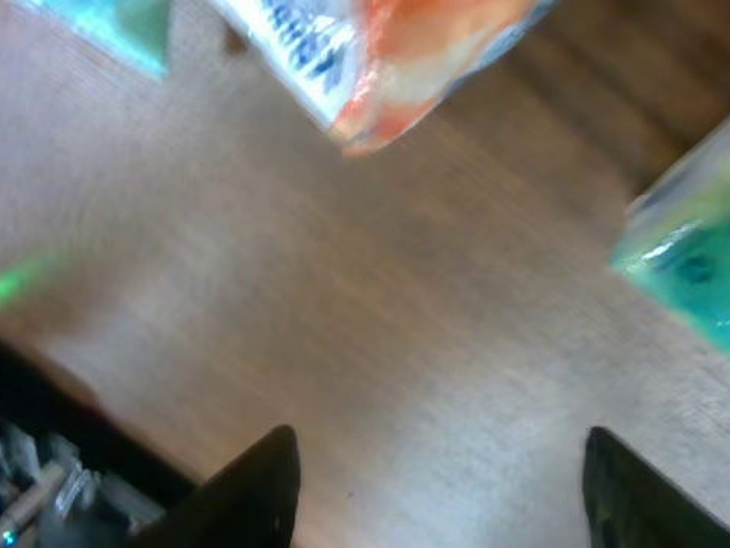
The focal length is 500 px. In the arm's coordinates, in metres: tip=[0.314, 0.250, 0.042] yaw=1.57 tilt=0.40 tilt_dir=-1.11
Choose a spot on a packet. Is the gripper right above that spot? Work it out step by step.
Packet: at (370, 58)
Going straight down, the gripper lands at: (502, 304)
Gap right in the image ≈ -0.018 m
Gap up in the image ≈ 0.066 m
Image right, in the arm's axes = (cos(yaw), sin(yaw)) = (cos(1.57), sin(1.57)) = (0.001, 1.000)
Image up, in the arm's axes = (-sin(yaw), cos(yaw)) = (-1.000, 0.001)
Move = gap right × image right + gap up × image up = -0.018 × (0.001, 1.000) + 0.066 × (-1.000, 0.001) = (-0.066, -0.018) m
Target = tip + move = (0.314, 0.250) + (-0.066, -0.018) = (0.248, 0.232) m
Distance to move = √((-0.066)² + (-0.018)²) = 0.068 m
Lined up (within 0.02 m)? 0.068 ≥ 0.02, so no
